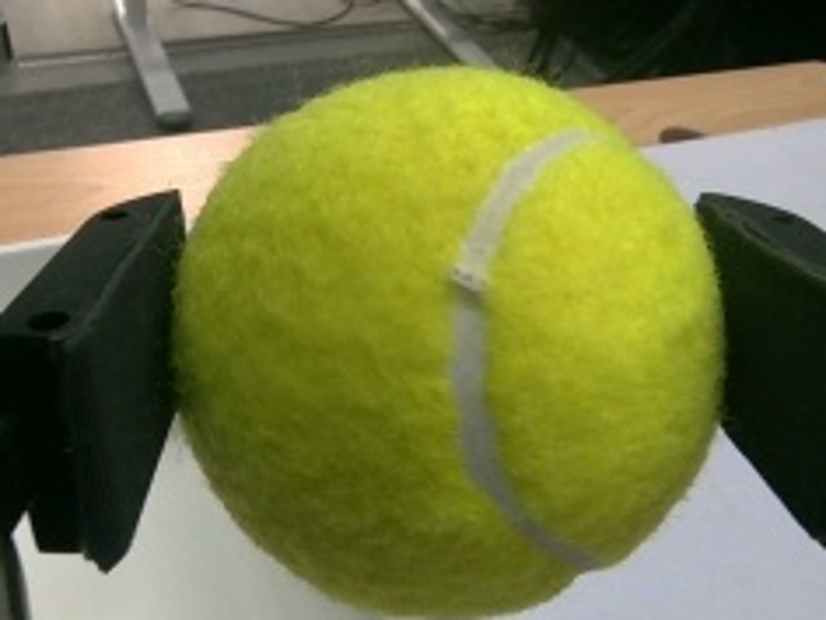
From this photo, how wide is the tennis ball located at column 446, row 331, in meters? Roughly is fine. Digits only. 0.07
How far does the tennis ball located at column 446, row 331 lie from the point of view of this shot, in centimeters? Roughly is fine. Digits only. 8
